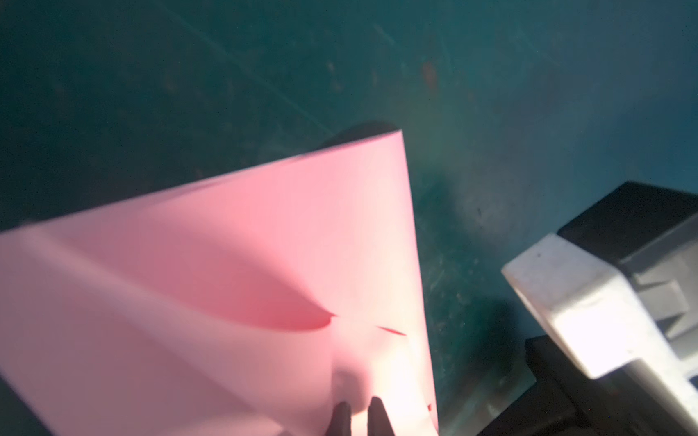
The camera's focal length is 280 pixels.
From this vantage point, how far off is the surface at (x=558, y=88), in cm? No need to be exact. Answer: 12 centimetres
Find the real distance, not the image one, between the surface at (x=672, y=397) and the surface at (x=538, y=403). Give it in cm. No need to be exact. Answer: 6 centimetres
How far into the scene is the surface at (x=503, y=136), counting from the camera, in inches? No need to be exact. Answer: 4 inches
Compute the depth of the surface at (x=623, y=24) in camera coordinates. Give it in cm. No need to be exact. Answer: 13 centimetres
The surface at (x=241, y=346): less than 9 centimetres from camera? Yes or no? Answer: yes
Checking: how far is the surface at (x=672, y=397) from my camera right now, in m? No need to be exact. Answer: 0.07 metres
